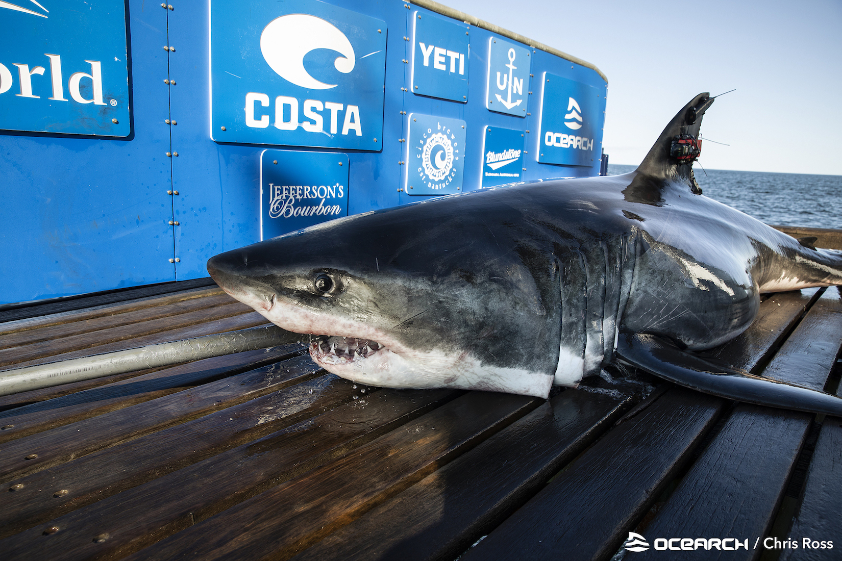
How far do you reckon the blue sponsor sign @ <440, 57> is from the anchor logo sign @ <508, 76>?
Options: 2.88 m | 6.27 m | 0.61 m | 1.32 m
0.61 m

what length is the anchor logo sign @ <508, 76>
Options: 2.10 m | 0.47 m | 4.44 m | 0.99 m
0.47 m

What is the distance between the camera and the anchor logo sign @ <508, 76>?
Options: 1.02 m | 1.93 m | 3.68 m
3.68 m

